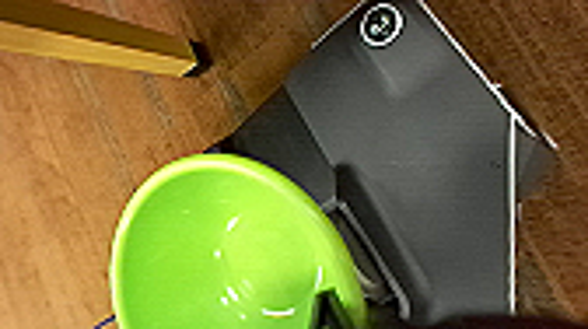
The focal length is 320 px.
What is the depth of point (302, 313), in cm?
15.7
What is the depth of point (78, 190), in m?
1.421
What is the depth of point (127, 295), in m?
0.147
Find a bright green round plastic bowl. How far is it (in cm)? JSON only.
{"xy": [229, 250], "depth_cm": 16.9}
